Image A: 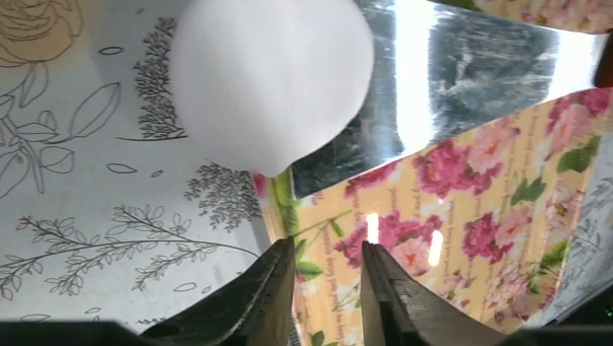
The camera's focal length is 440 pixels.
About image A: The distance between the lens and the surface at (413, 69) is 15.0 cm.
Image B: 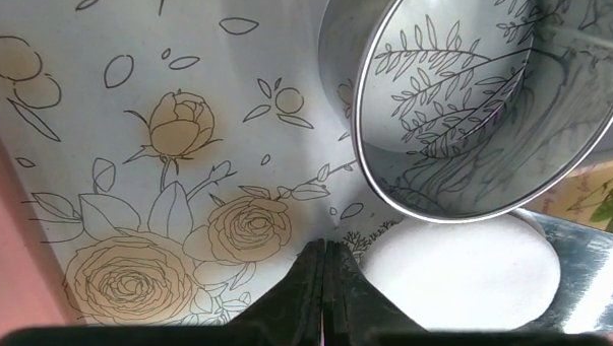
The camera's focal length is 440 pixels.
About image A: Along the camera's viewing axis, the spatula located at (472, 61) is 15.1 cm out.
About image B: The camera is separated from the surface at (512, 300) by 13.0 cm.
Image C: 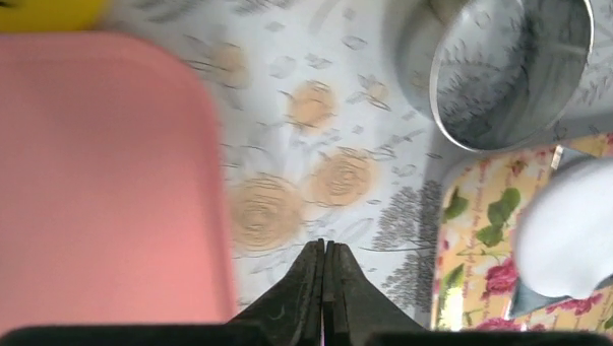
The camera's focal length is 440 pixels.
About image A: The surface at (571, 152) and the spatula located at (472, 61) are 16.3 cm apart.
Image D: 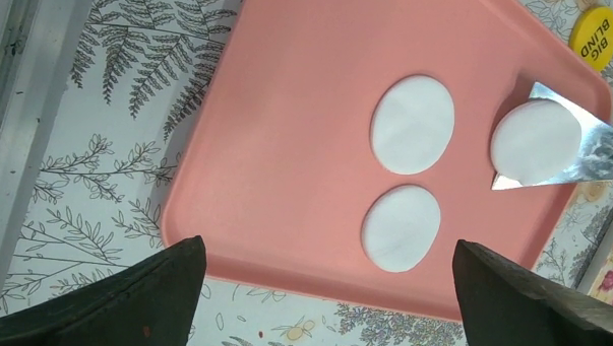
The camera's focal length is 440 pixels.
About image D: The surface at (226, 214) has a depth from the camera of 24.4 cm.
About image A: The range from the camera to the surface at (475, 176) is 23.0 cm.
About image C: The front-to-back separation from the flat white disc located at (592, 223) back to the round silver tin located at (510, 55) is 3.8 cm.
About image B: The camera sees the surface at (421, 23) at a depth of 11.8 cm.
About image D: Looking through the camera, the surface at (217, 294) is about 26.2 cm away.
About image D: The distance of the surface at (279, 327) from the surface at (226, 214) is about 9.5 cm.
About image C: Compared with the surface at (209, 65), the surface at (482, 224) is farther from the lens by 6.0 cm.
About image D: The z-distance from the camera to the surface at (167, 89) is 21.8 cm.
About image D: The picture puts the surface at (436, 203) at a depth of 30.2 cm.
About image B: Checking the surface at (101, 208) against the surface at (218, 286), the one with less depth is the surface at (101, 208).
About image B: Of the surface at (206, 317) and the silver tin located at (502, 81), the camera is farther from the surface at (206, 317).
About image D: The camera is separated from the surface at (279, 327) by 28.8 cm.
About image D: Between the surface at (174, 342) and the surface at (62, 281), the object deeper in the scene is the surface at (62, 281).
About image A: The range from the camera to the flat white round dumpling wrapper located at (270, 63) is 11.9 cm.
